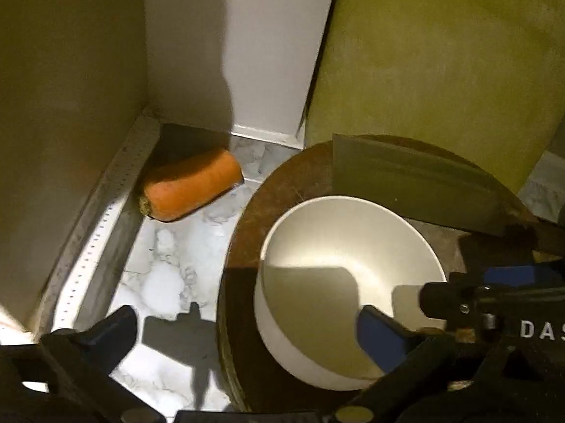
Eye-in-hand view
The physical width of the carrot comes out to five centimetres.
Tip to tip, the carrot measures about ten centimetres.
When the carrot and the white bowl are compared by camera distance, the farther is the carrot.
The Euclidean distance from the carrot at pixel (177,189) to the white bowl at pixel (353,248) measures sixteen centimetres.
